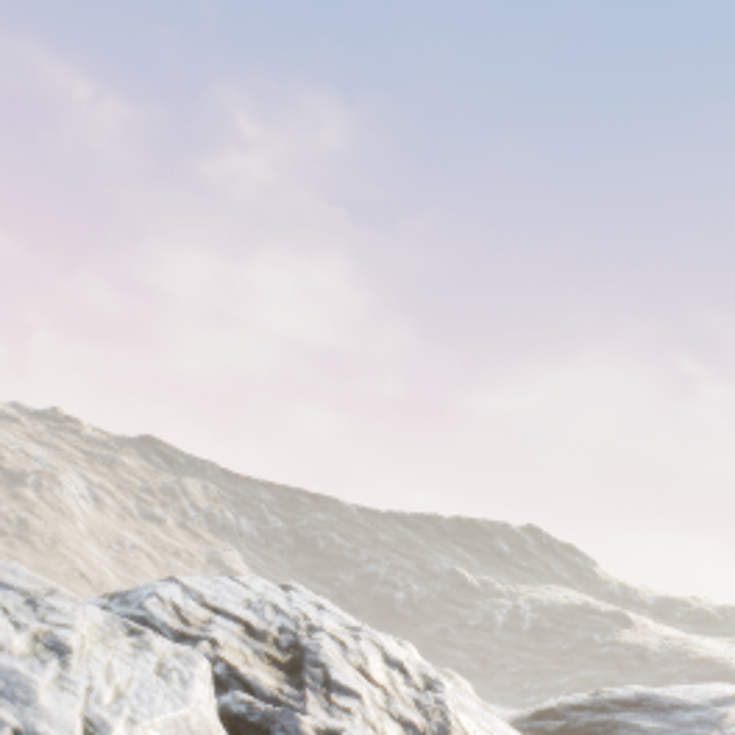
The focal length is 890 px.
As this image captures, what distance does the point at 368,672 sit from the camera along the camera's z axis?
23.0m

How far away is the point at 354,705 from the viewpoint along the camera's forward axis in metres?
20.1

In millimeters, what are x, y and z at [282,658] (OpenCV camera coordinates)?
(-2101, 7575, 21937)

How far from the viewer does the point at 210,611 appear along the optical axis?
22.8 metres

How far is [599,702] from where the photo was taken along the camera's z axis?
3535 centimetres

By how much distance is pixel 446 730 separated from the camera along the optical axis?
21.4 m

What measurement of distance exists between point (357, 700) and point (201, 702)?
604cm

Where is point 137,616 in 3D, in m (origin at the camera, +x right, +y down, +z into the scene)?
(-5.11, 5.80, 19.75)

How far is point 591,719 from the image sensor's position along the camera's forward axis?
34.1 m

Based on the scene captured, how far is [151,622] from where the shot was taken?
19768 mm

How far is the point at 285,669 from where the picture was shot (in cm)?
2120

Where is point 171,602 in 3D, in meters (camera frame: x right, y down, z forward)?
(-4.81, 6.06, 21.79)

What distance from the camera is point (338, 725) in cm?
1681

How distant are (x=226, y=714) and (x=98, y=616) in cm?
316
